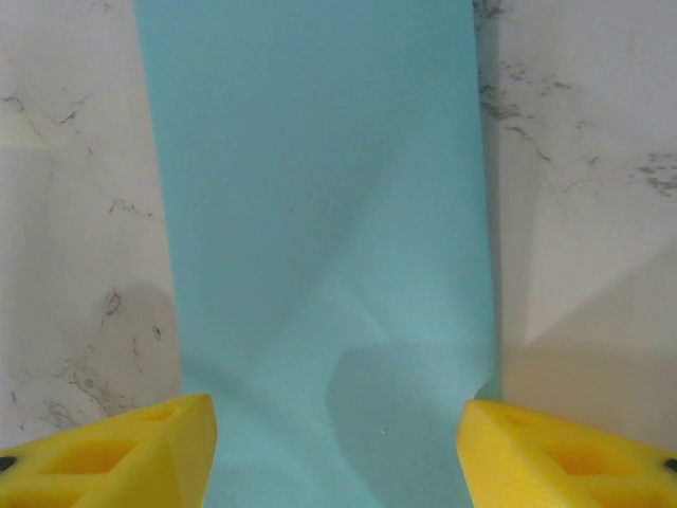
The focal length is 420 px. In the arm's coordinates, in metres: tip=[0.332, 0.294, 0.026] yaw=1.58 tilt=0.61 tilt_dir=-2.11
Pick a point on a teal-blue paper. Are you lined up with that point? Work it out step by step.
Teal-blue paper: at (315, 124)
Spot straight below the gripper: (368, 395)
Error right in the image ≈ -0.014 m
Error up in the image ≈ 0.067 m
Image right, in the arm's axes = (cos(yaw), sin(yaw)) = (cos(1.58), sin(1.58)) = (-0.009, 1.000)
Image up, in the arm's axes = (-sin(yaw), cos(yaw)) = (-1.000, -0.009)
Move = error right · image right + error up · image up = -0.014 · (-0.009, 1.000) + 0.067 · (-1.000, -0.009) = (-0.067, -0.015) m
New position = tip + move = (0.332, 0.294) + (-0.067, -0.015) = (0.265, 0.279) m
Length of the move = √((-0.067)² + (-0.015)²) = 0.069 m
Lined up (within 0.02 m)? 0.069 ≥ 0.02, so no
